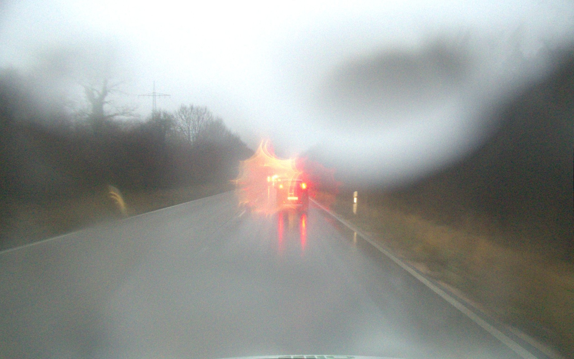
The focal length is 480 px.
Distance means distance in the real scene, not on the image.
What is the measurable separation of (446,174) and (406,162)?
874 cm

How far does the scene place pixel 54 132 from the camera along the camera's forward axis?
21.3 metres

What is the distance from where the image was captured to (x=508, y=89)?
2298 cm

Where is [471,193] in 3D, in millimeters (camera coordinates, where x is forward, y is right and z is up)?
(18477, 6889, -602)

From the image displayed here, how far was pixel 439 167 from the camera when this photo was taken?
22334mm

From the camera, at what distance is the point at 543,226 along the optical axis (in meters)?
12.6

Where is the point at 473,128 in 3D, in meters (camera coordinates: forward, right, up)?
(17.78, 6.68, 1.68)

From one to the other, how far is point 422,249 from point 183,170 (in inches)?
1634

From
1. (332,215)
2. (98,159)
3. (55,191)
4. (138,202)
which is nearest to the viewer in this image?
(332,215)

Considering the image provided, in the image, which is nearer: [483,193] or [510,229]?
[510,229]

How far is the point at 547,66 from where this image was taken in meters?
19.5

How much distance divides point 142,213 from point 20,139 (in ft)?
17.0

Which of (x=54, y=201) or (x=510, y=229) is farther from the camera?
(x=54, y=201)

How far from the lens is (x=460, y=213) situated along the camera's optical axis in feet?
64.5

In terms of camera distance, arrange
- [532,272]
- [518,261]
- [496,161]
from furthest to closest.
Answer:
[496,161] → [518,261] → [532,272]

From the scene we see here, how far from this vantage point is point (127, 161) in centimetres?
2953

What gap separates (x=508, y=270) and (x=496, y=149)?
10.3m

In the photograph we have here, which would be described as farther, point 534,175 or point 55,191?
point 55,191

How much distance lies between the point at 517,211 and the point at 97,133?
21127 mm

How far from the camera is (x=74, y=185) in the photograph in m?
23.0

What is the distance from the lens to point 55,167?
68.4 ft

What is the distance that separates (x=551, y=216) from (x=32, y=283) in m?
11.8

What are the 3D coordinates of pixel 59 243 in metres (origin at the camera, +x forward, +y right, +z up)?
(11.52, -5.53, -1.52)
